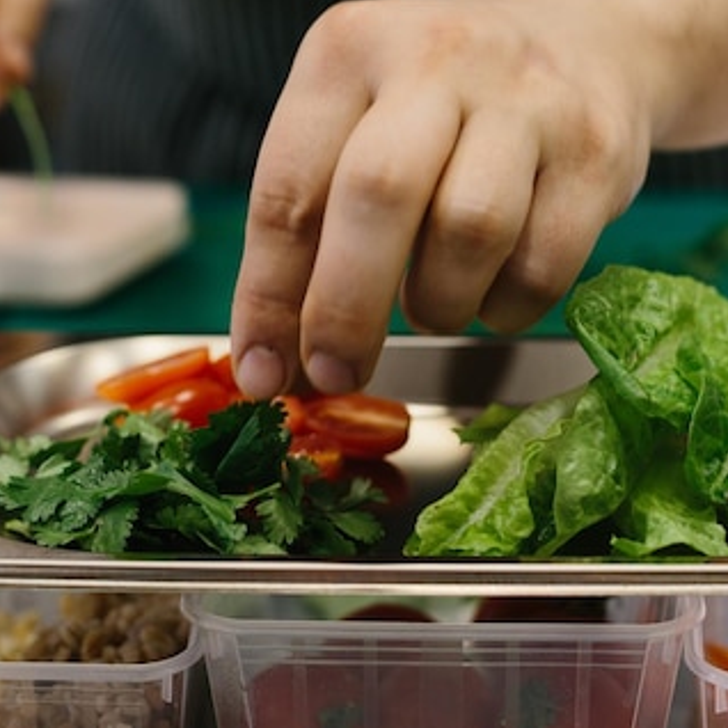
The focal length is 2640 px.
Can you estimate how far the sliced tomato @ column 152, row 376 is from the salad greens @ column 676, row 440? ~15.3 cm.
Can you estimate how far the spot at pixel column 337, row 88 is from the spot at pixel column 461, row 88? ~3.0 cm.
Can you estimate how far the spot at pixel column 699, row 493 is from the spot at pixel column 596, row 145? ~8.8 cm.
Let me know the depth of the salad greens @ column 676, row 440. ~64.9 cm.
Tell me the distance from the camera to the sliced tomato @ column 152, row 376. ~72.0 cm.
Please tell me the depth of the spot at pixel column 461, row 88 as seen from the camera. ~63.0 cm.
